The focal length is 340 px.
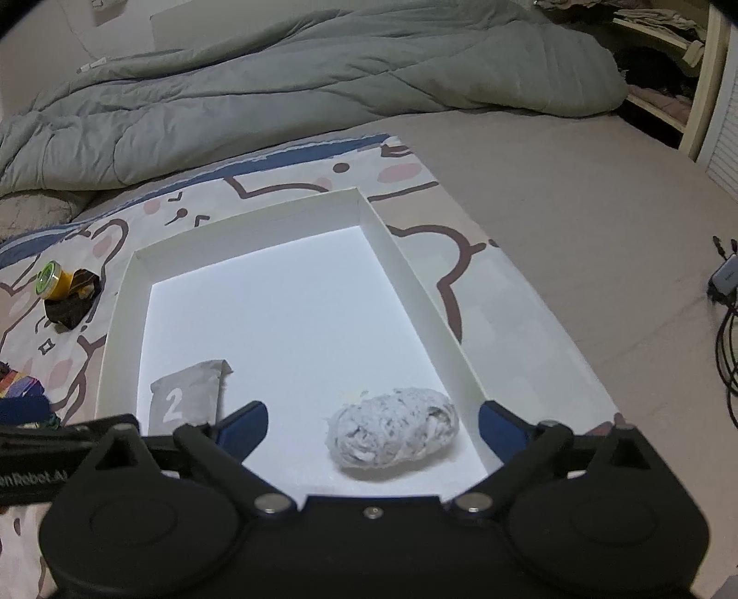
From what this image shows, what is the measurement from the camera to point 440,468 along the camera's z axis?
0.216 meters

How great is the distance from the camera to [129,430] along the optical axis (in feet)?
0.234

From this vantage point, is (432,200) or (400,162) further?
(400,162)

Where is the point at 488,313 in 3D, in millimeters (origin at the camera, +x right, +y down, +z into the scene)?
(97, -6, 287)

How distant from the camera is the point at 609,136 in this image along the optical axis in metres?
0.636

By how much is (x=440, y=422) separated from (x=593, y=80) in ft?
3.452

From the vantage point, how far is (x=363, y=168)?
47.3 cm

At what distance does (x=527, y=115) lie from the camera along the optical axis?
689 millimetres

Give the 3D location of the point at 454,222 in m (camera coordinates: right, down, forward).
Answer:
(0.085, -0.107, 0.361)

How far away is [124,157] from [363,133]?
1.649ft

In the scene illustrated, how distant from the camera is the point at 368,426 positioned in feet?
0.638

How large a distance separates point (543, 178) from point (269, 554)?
1.965 ft

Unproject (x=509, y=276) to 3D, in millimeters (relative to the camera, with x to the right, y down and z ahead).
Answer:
(125, -41, 304)

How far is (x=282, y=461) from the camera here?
223 millimetres

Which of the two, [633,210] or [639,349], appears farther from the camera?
[633,210]

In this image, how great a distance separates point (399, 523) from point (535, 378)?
227 mm

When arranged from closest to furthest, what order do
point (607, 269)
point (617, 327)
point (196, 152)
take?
1. point (617, 327)
2. point (607, 269)
3. point (196, 152)

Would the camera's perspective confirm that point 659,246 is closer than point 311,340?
No

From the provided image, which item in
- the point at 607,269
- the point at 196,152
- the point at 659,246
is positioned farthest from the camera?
the point at 196,152

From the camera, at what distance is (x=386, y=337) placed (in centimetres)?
29.1

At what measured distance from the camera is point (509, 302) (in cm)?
28.8

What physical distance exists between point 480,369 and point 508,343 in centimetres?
3.4

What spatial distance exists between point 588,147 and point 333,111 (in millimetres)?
561
